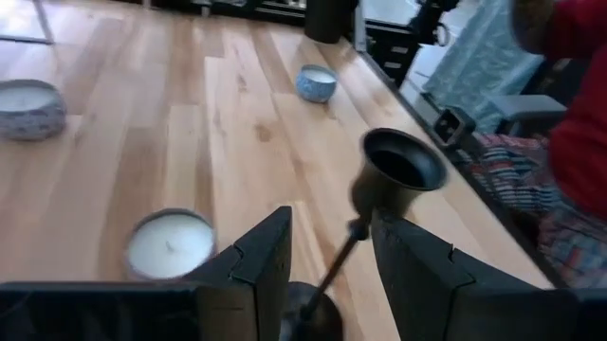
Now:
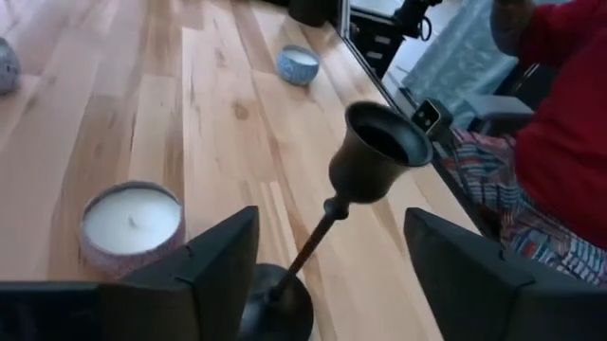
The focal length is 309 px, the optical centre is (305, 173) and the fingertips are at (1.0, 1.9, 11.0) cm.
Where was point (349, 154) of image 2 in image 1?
[366, 180]
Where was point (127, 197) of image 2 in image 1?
[164, 223]
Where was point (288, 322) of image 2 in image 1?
[320, 340]
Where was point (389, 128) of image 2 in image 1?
[404, 152]
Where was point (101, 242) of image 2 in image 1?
[143, 268]
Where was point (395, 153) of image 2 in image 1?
[411, 178]
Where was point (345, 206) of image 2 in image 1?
[366, 227]
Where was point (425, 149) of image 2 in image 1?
[441, 170]
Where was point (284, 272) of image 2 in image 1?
[314, 290]
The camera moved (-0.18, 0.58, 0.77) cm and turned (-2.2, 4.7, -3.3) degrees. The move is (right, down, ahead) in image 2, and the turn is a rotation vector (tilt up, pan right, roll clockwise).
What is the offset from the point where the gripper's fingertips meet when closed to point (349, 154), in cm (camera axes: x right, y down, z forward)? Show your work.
Match in image 1: (366, 180)
Lens distortion: small
With the camera's turn undone = (366, 180) rotated by (2.2, -4.7, 3.3) degrees = (340, 171)
Parallax in y = 171 - 154 = 17 px
Pixels from centre = 171 - 173 = -2 px
Depth = (focal length * move down - pixels from centre * move ahead) / parallax = (309 * 0.58 - (-2) * 0.77) / 17 = (179.22 - (-1.54)) / 17 = 180.76 / 17 = 10.6 cm
Right of the camera = (x - centre x) * depth / focal length = (349 - 305) * 10.6 / 309 = 1.5 cm
Down from the camera = (y - centre y) * depth / focal length = (154 - 173) * 10.6 / 309 = -0.7 cm
Offset = (right, down, depth) - fingertips = (1.5, -0.7, 10.6) - (1.0, 1.9, 11.0) = (0.5, -2.6, -0.4) cm
Between the fingers? no
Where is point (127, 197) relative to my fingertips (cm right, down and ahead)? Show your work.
Match in image 1: (164, 223)
Lens distortion: small
With the camera's turn undone = (164, 223) rotated by (2.2, -4.7, 3.3) degrees = (130, 204)
Parallax in y = 204 - 197 = 7 px, too small to triangulate
Estimated depth: about 21.1 cm
Right of the camera: about -12.3 cm
Down from the camera: about 1.6 cm
Offset = (right, down, depth) - fingertips = (-12.3, 1.6, 21.1) - (1.0, 1.9, 11.0) = (-13.3, -0.3, 10.1) cm
Between the fingers? no
